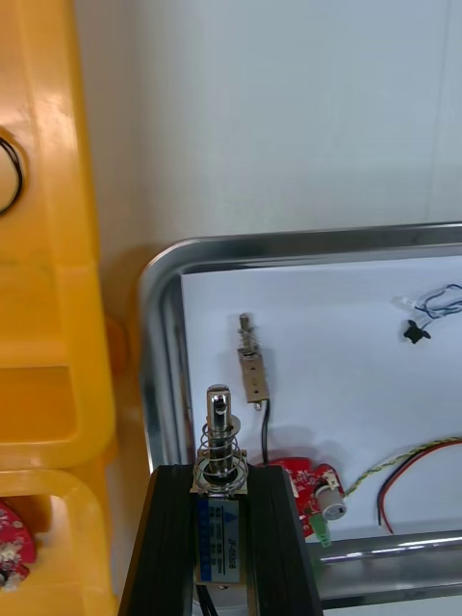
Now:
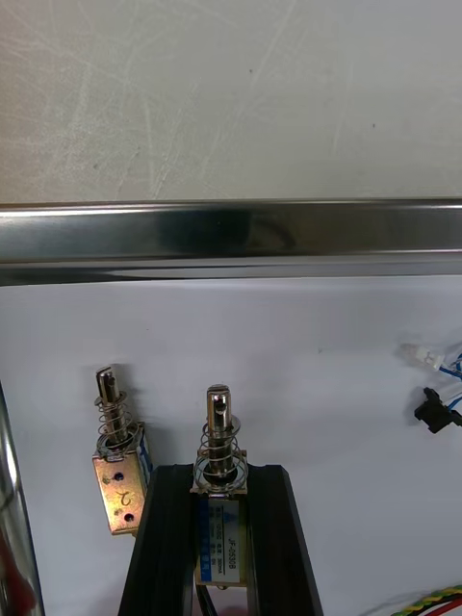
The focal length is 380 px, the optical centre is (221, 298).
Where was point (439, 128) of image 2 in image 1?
[407, 184]
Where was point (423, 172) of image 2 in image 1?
[400, 206]
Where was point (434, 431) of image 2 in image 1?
[414, 343]
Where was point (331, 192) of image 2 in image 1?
[354, 219]
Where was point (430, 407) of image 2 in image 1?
[412, 330]
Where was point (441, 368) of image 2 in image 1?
[415, 307]
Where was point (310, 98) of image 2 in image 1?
[342, 175]
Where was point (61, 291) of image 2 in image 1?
[220, 276]
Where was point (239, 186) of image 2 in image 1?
[308, 219]
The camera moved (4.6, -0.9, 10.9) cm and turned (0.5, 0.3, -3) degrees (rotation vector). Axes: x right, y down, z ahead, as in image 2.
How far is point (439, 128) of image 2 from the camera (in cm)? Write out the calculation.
Match in image 1: (407, 184)
Lens distortion: small
Without the rotation = (407, 184) rotated by (-0.5, -0.3, 3) degrees = (410, 198)
Disparity in y = 198 - 128 = 70 px
Pixels from centre = 198 - 298 = -100 px
Depth = (focal length · move down - pixels from centre · move ahead) / disparity = (380 · (-0.9) - (-100) · 10.9) / 70 = (-342 - (-1090)) / 70 = 748 / 70 = 10.7 cm
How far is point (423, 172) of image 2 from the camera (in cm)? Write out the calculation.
Match in image 1: (400, 206)
Lens distortion: small
Without the rotation = (400, 206) rotated by (-0.5, -0.3, 3) degrees = (402, 219)
Disparity in y = 219 - 172 = 47 px
Pixels from centre = 219 - 298 = -79 px
Depth = (focal length · move down - pixels from centre · move ahead) / disparity = (380 · (-0.9) - (-79) · 10.9) / 47 = (-342 - (-861.1)) / 47 = 519.1 / 47 = 11.0 cm
